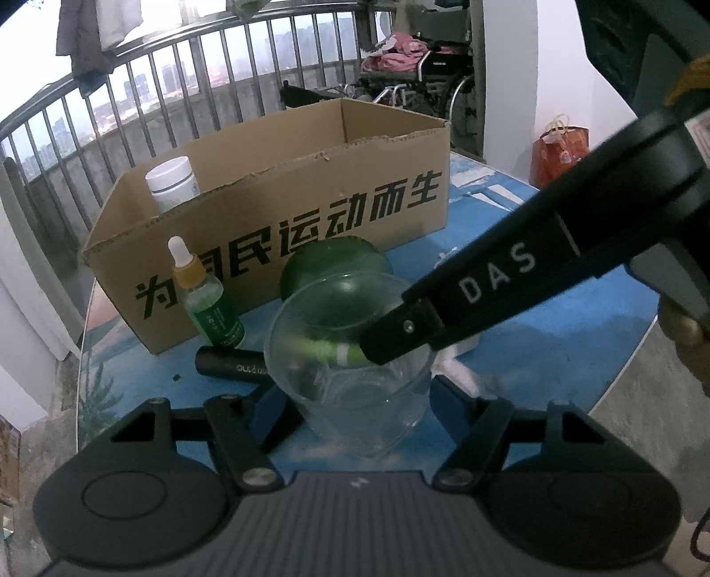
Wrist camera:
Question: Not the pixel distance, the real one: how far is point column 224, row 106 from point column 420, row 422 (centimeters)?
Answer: 219.5 cm

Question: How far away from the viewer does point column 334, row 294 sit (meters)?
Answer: Approximately 0.160 m.

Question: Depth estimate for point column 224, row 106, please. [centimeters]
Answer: Around 170.7 cm.

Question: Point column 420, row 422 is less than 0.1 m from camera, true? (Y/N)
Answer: N

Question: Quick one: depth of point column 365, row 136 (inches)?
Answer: The camera is 14.6 in from point column 365, row 136.

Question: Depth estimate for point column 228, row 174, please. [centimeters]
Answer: Its depth is about 37.9 cm.

